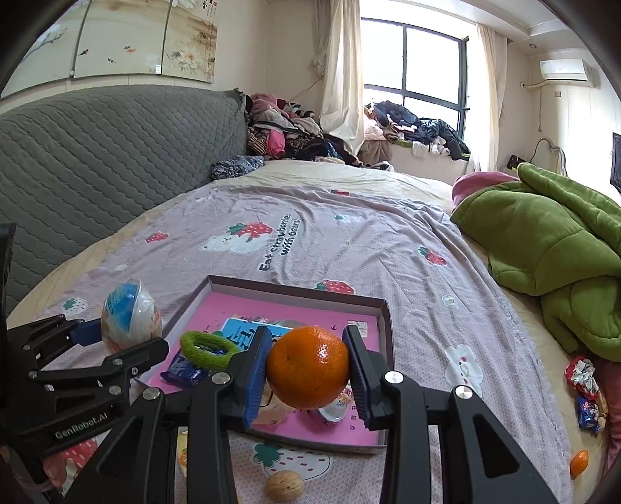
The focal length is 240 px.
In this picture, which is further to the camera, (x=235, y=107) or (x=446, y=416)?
(x=235, y=107)

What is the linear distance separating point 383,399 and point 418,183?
4.563ft

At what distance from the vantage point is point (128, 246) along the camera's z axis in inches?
20.01

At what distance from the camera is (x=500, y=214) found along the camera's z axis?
47.8 cm

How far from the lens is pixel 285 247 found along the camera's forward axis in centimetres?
52.3

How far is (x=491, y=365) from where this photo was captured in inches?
10.06

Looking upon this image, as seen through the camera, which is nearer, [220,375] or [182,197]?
[220,375]

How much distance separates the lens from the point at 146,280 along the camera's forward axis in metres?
0.41

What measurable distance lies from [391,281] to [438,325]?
133 millimetres

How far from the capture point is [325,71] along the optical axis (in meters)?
1.81

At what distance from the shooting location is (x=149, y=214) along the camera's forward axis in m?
0.69

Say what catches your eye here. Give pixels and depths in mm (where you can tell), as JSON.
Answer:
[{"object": "shallow pink box", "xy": [382, 311], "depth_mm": 353}, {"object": "bed", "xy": [349, 241], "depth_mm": 543}, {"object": "walnut", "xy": [284, 487]}, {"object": "green ring", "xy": [207, 349]}]

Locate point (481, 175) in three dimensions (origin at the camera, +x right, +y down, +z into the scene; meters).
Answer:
(0.558, -0.309, 0.575)

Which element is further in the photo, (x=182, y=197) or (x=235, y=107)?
(x=235, y=107)

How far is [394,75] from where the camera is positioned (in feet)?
7.37

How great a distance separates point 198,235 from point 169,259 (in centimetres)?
11.1

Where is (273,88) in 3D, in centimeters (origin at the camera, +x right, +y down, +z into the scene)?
(-38.9, -204.6, 206.5)

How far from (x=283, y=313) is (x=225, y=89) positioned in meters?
2.00
